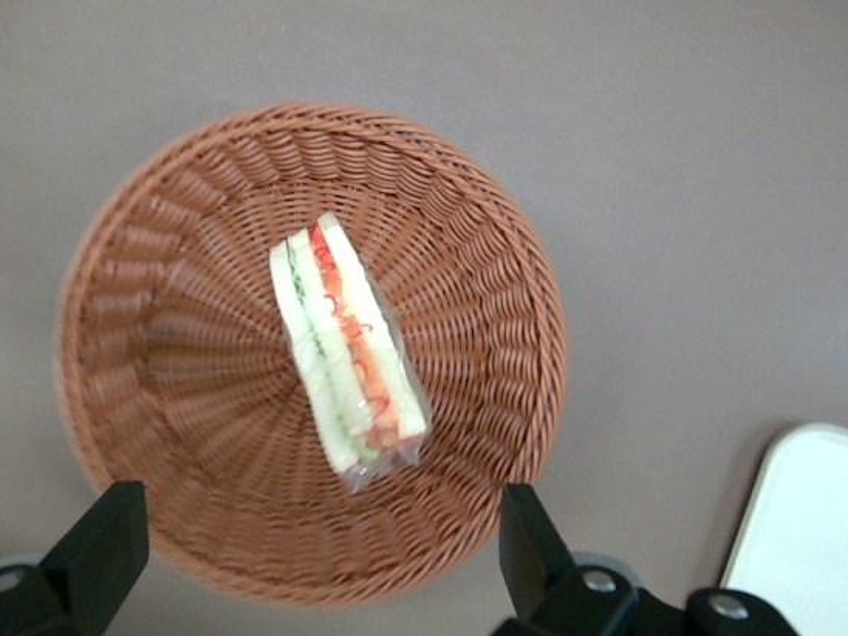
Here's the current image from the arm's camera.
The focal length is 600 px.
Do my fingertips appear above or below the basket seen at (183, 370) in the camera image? Below
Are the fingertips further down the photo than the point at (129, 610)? No
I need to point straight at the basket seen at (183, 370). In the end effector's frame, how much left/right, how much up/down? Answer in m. Left: 0.108 m, down: 0.029 m
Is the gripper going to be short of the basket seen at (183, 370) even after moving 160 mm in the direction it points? Yes
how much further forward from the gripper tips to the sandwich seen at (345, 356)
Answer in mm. Approx. 131 mm
